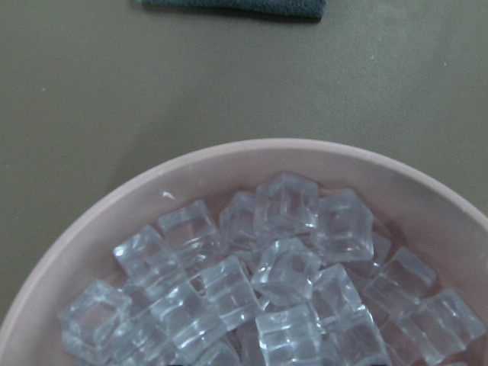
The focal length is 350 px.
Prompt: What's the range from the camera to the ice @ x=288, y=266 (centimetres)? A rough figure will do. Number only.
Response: 16

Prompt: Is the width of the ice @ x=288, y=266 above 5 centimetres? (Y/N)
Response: N

